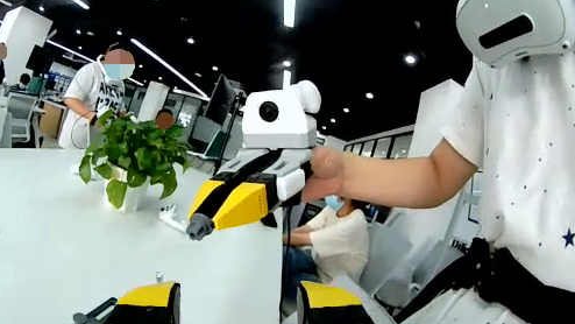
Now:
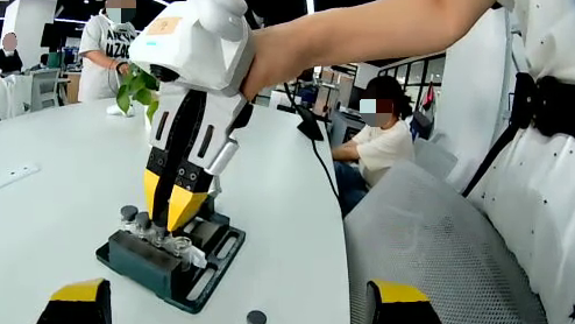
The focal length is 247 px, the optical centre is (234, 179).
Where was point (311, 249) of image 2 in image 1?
out of view
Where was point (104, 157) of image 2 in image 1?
[61, 231]
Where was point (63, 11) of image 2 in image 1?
[55, 34]
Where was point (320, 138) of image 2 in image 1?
[275, 225]
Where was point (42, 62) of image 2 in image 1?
[22, 82]
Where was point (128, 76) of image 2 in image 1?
[97, 142]
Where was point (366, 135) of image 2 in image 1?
[321, 221]
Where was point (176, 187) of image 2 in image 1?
hidden
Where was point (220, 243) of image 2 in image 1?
out of view
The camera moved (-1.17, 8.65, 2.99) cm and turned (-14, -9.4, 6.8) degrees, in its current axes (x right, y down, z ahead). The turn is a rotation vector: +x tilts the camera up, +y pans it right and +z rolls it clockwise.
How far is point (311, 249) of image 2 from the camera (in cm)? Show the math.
In image 1: out of view, so can't triangulate
Depth by eye: about 33.5 cm
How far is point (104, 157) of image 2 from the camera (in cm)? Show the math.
In image 1: (61, 231)
Lens distortion: too large to triangulate
Depth by eye: about 49.4 cm
